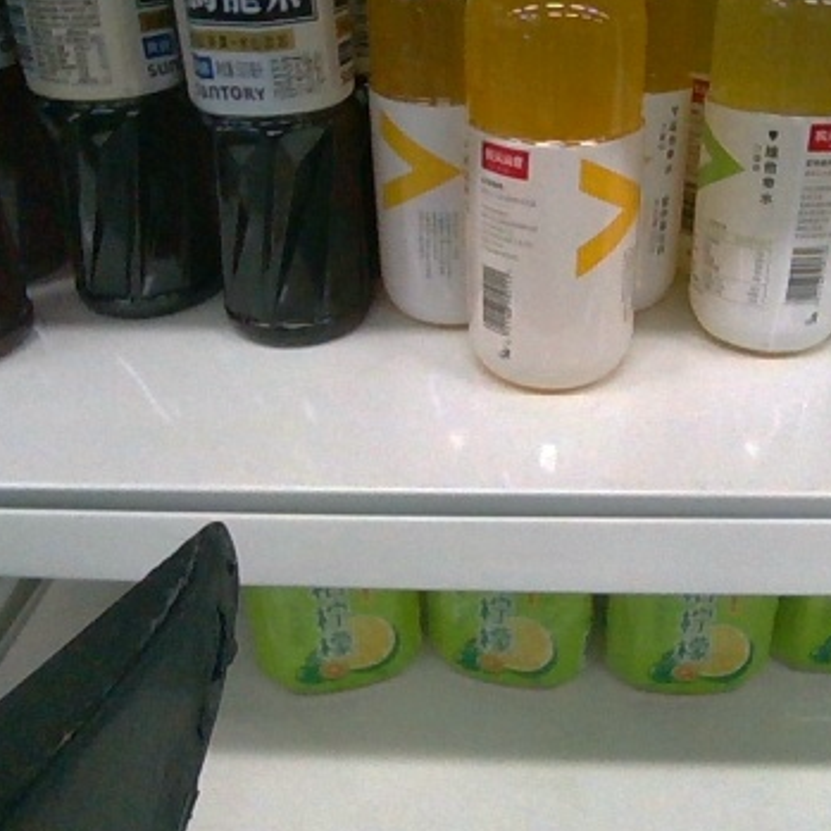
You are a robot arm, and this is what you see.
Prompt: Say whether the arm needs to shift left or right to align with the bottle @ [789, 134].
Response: Looks like right.

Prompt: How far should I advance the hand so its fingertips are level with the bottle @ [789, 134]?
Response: 27 cm from the fingertips.

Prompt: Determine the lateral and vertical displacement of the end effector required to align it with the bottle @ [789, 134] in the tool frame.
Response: It's 8 cm to the right and 4 cm down.

